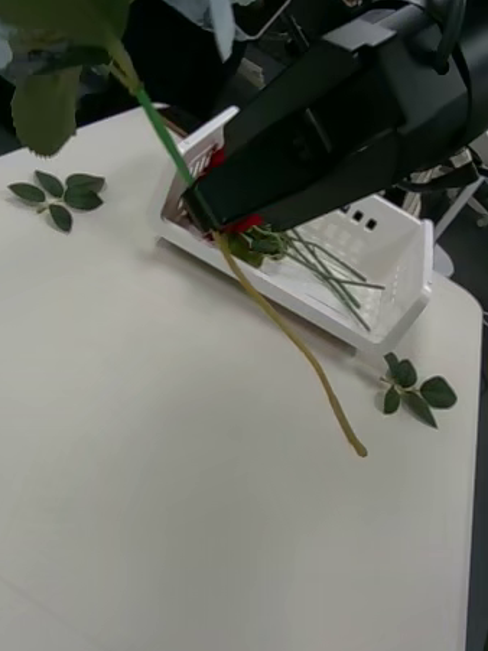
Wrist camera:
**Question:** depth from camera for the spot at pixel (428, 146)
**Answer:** ~240 millimetres

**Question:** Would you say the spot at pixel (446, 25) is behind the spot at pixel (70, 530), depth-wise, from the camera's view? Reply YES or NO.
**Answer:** NO

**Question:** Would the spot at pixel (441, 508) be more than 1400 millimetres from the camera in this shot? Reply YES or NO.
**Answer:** NO

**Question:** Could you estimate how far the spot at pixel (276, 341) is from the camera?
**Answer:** ~712 millimetres

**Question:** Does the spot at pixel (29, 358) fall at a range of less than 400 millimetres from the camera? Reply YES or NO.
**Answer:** NO

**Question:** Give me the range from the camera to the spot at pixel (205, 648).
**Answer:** ~404 millimetres

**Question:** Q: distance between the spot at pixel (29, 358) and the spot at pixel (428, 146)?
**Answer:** ~416 millimetres

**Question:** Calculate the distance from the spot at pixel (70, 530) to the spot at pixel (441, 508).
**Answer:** ~402 millimetres

